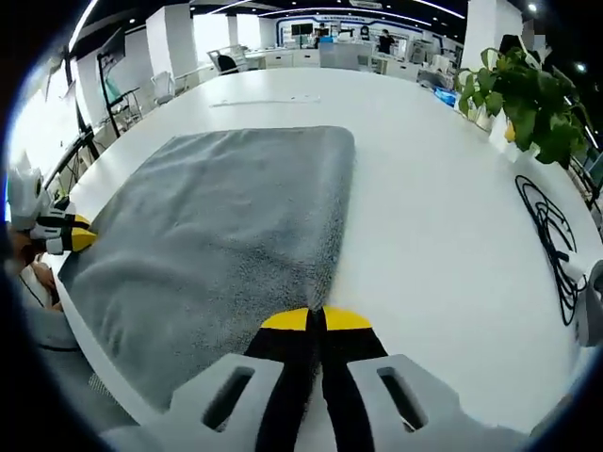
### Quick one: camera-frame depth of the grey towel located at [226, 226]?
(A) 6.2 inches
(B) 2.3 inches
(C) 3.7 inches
(A) 6.2 inches

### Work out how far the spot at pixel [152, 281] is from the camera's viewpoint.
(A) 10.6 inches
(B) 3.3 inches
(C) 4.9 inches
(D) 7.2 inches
(C) 4.9 inches

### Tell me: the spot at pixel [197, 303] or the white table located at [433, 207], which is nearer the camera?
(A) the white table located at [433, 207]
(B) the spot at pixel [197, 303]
(B) the spot at pixel [197, 303]

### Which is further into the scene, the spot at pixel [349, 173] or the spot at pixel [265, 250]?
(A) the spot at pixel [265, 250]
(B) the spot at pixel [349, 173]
(B) the spot at pixel [349, 173]

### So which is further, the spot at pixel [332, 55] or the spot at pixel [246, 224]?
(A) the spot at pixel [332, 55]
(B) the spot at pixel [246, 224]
(A) the spot at pixel [332, 55]

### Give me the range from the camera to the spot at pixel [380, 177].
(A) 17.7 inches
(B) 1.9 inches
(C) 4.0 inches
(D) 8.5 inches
(D) 8.5 inches

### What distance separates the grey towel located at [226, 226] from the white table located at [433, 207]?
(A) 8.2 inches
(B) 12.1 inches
(A) 8.2 inches

